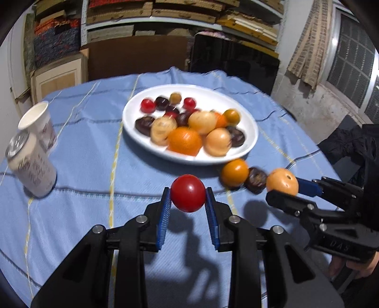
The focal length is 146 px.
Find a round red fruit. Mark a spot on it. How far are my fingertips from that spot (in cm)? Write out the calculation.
Where the fingertips would meet: pixel (186, 193), depth ≈ 13.1 cm
Round red fruit: pixel (188, 193), depth ≈ 10.8 cm
Ahead = object depth − fingertip depth = 10.8 − 13.1 = -2.3 cm
Right of the fingertips ≈ 0.1 cm
Down from the fingertips ≈ -0.7 cm
Total distance = √(ahead² + right² + down²) = √((-2.3)² + 0.1² + (-0.7)²) = 2.4 cm
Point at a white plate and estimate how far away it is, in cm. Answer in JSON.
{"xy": [140, 139], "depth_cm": 18.9}
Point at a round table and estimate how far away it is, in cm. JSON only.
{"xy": [83, 147], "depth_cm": 20.8}
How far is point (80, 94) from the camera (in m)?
0.343
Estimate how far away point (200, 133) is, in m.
0.220
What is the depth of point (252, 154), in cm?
26.0
